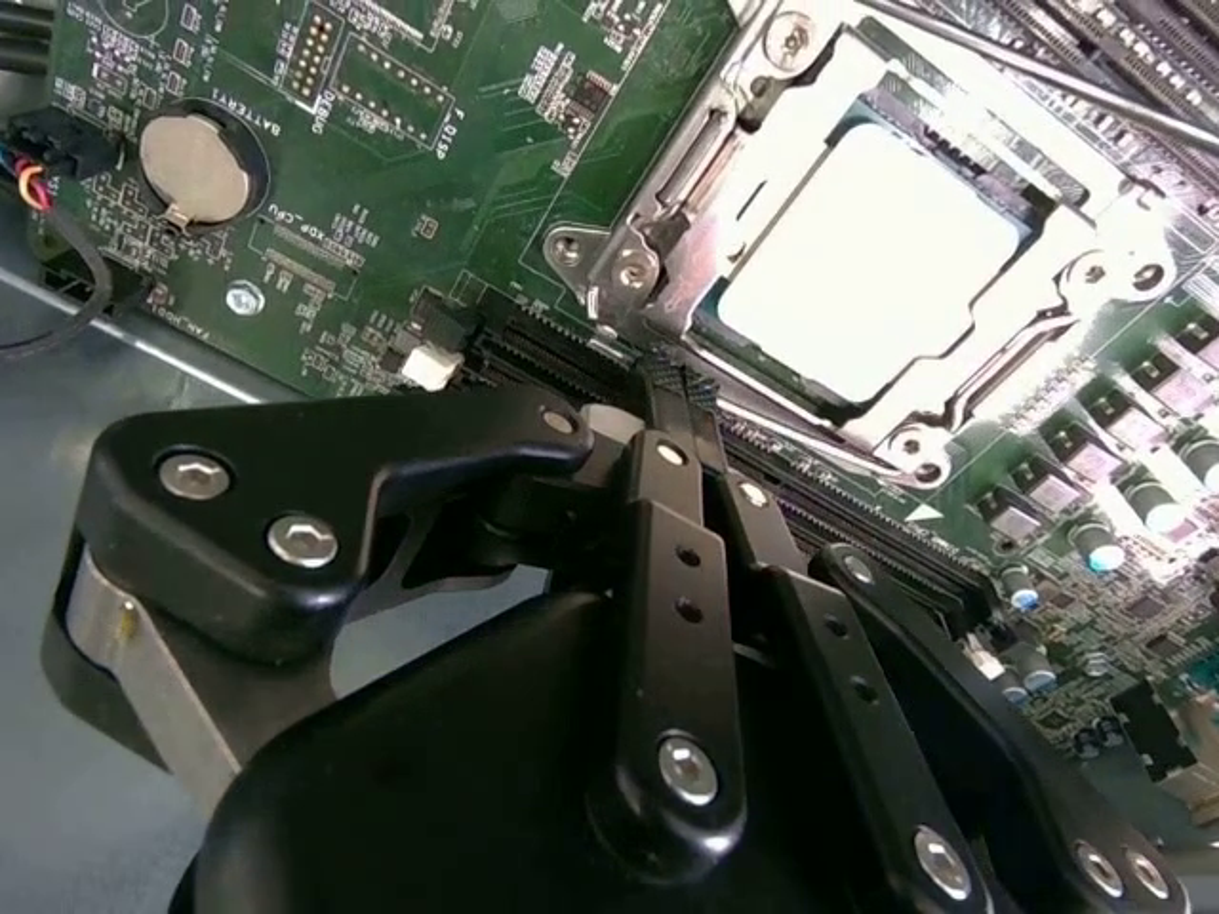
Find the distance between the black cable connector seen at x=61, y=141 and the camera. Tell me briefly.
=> 13.1 centimeters from the camera.
